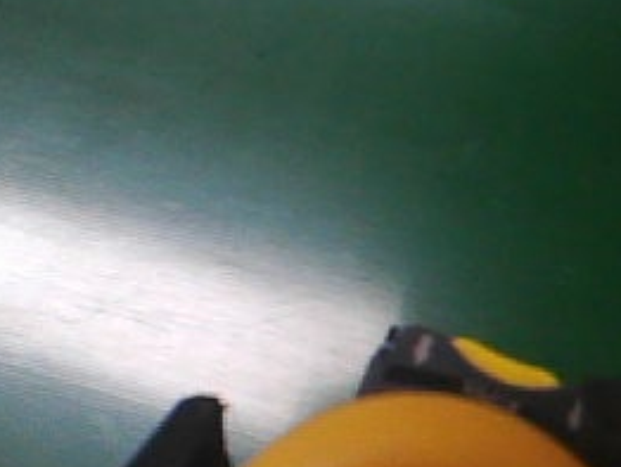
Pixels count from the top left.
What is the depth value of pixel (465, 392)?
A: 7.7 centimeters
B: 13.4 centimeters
B
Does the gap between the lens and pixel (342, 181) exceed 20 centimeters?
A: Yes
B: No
A
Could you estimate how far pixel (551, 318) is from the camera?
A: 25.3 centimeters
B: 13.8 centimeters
A
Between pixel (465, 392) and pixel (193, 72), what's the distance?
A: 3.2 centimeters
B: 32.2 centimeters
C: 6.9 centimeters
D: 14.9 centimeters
D
